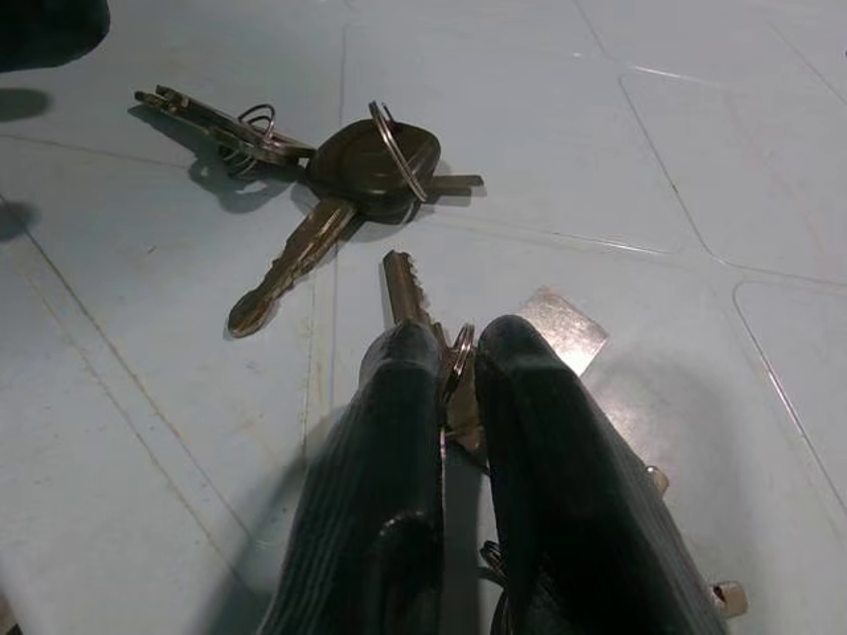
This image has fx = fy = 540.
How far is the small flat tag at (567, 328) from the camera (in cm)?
12.9
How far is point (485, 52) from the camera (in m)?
0.20
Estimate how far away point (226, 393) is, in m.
0.11
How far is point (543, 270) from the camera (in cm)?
13.9
